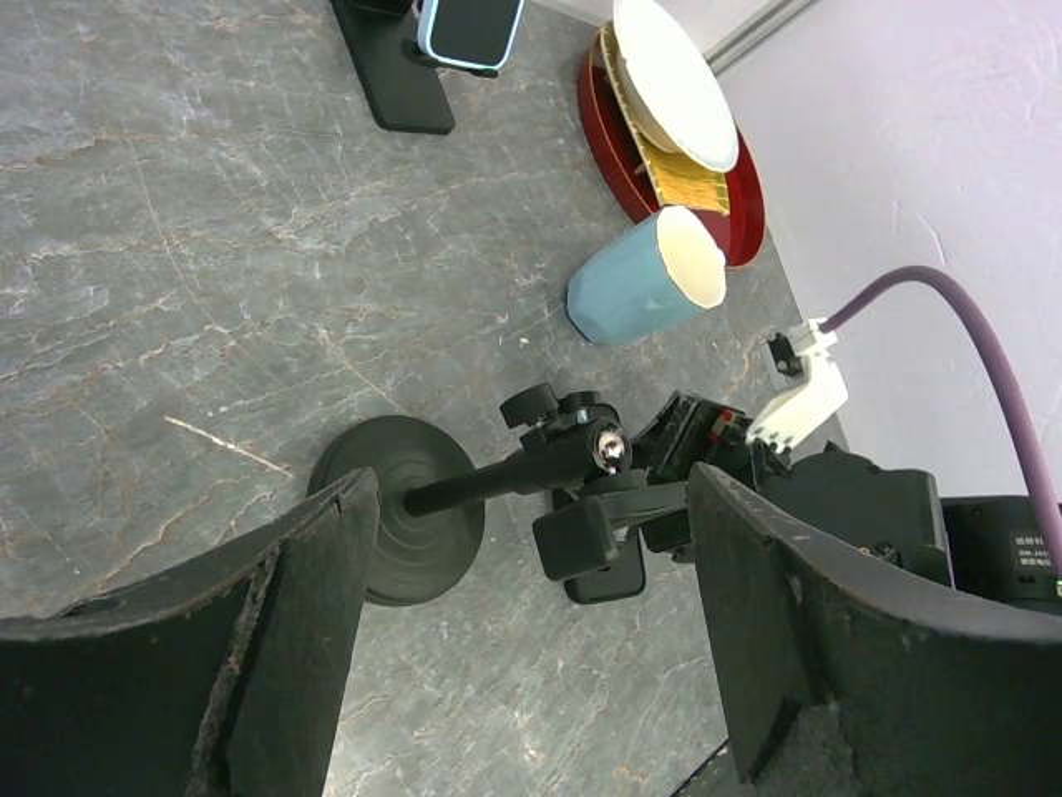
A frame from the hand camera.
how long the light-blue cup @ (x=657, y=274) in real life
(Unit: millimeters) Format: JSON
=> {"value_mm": 126}
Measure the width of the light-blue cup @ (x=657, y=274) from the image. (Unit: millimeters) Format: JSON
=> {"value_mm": 78}
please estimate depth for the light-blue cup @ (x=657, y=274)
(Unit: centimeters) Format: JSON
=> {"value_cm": 45.9}
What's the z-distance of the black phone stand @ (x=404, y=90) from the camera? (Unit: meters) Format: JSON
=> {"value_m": 0.483}
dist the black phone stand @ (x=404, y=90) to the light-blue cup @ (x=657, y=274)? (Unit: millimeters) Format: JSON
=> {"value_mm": 235}
